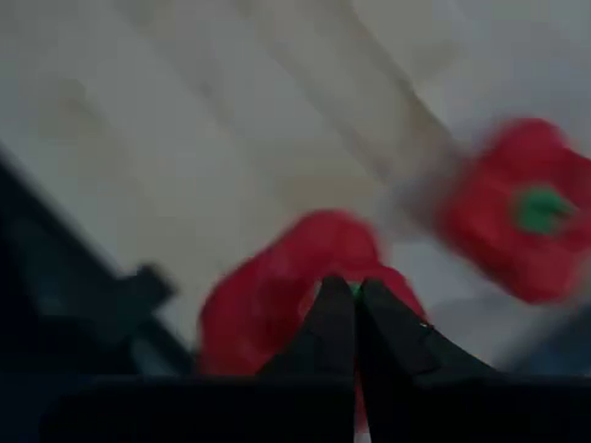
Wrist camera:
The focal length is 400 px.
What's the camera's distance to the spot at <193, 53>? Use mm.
217 mm.
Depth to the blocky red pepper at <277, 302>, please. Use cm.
11.8 cm.
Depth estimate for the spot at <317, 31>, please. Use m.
0.211 m.
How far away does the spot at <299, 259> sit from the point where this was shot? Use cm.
12.1 cm.
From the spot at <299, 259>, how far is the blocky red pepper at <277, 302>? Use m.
0.014 m.
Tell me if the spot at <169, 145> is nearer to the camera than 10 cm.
No.
